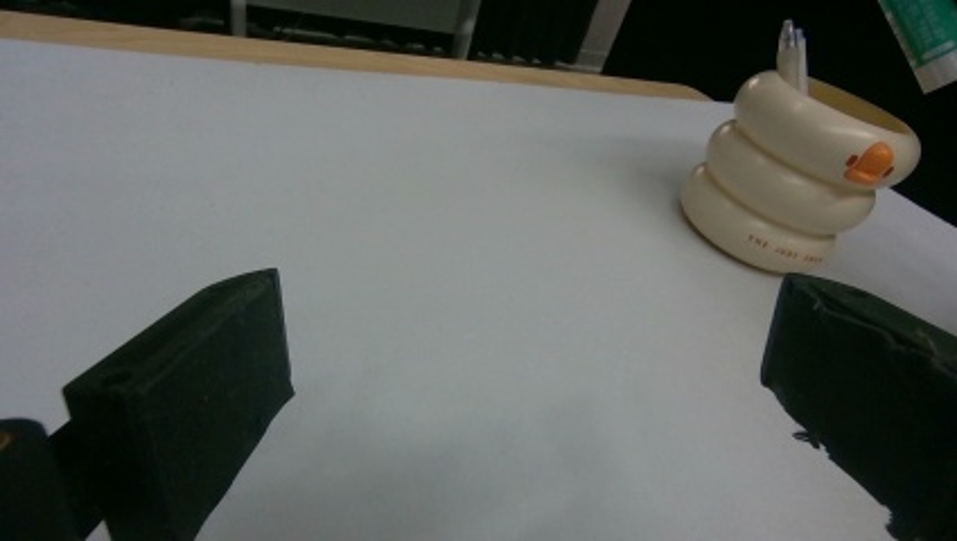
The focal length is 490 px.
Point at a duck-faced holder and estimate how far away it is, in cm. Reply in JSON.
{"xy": [795, 170], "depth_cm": 27.2}
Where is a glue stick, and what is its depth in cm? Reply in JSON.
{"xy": [928, 39], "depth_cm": 24.9}
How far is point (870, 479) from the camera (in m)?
0.07
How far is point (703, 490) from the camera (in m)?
0.18
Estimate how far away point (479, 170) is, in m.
0.31
